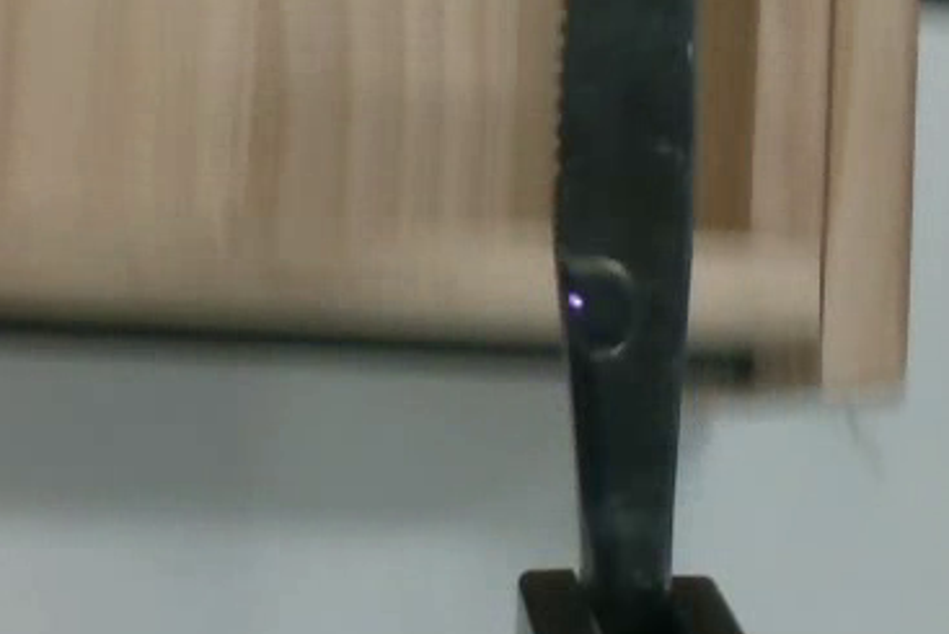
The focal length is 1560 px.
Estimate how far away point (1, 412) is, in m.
0.40
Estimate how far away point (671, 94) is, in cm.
16.3
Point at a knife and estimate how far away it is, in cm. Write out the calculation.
Pixel: (629, 231)
Endpoints: (557, 176), (692, 179)
Apparent size = sqrt((692 - 557)^2 + (179 - 176)^2) = 135 px
Physical size ≈ 1.4 cm
Depth = focal length * physical size / apparent size = 1560 * 1.4 / 135 = 16.2 cm
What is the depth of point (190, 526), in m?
0.40
